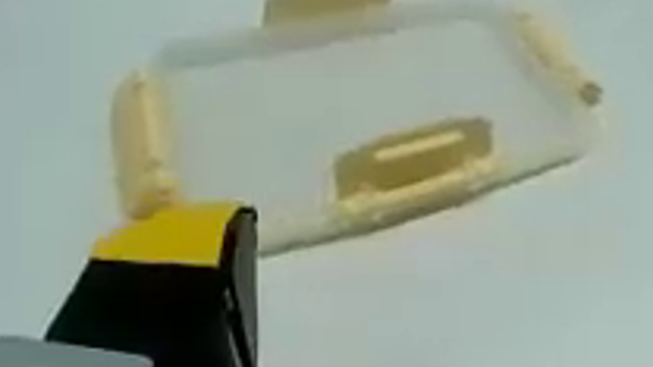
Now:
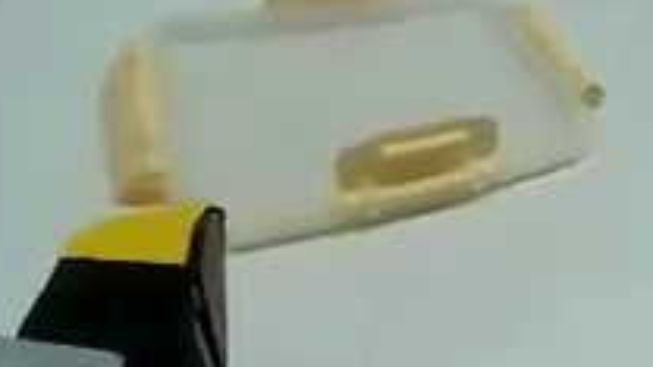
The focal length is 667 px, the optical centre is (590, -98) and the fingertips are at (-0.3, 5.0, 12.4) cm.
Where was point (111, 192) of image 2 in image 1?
[122, 208]
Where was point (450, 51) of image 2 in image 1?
[446, 59]
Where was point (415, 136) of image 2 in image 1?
[408, 140]
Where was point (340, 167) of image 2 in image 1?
[338, 174]
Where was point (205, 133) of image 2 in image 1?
[209, 150]
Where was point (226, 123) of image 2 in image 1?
[230, 140]
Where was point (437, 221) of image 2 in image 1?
[437, 222]
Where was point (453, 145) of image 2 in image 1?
[447, 147]
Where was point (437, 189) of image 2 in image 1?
[435, 191]
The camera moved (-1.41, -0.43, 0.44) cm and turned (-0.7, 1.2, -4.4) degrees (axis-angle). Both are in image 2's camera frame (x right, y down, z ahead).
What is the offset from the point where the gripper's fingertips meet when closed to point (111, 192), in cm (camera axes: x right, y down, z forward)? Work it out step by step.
Match in image 1: (122, 208)
Lens distortion: too large to triangulate
Depth ≈ 16.6 cm
Right of the camera ≈ -16.2 cm
Down from the camera ≈ 9.9 cm
Offset = (right, down, depth) − fingertips = (-16.2, 9.9, 16.6) − (-0.3, 5.0, 12.4) = (-15.9, 4.9, 4.2) cm
Between the fingers? no
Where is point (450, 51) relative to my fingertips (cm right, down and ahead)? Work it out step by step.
Match in image 1: (446, 59)
Lens distortion: small
Corrected for the turn = (446, 59) rotated by (0.7, -1.2, 4.4) degrees = (420, 39)
Parallax in x = 420 − 450 = -30 px
Pixels from centre = 420 − 590 = -170 px
Depth = (focal length × move right − pixels from centre × move ahead) ÷ parallax = (667 × (-1.41) − (-170) × 0.44) ÷ (-30) = (-940.47 − (-74.8)) ÷ (-30) = -865.67 ÷ (-30) = 28.9 cm
Right of the camera ≈ -6.2 cm
Down from the camera ≈ 6.7 cm
Offset = (right, down, depth) − fingertips = (-6.2, 6.7, 28.9) − (-0.3, 5.0, 12.4) = (-5.9, 1.7, 16.5) cm
Between the fingers? no
